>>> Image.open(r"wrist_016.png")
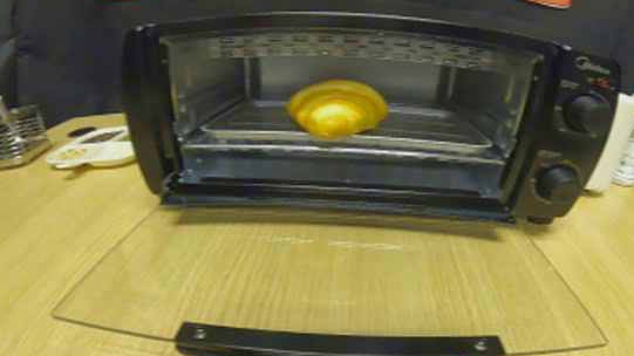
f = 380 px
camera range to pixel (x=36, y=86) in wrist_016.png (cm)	87.4
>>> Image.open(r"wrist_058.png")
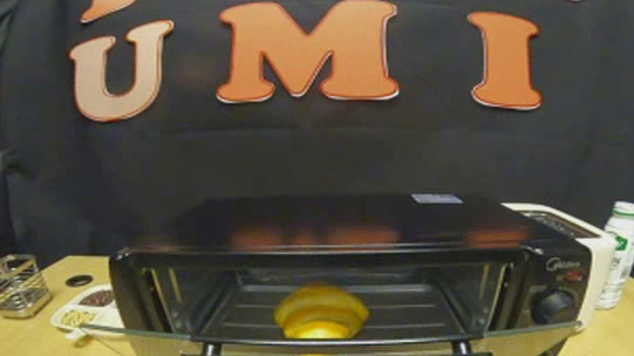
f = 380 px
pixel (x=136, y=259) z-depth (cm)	25.0
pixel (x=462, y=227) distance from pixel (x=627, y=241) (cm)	31.4
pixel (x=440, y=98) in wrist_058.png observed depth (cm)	75.2
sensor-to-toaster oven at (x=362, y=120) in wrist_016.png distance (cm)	28.4
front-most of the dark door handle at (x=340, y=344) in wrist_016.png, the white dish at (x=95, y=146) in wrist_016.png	dark door handle
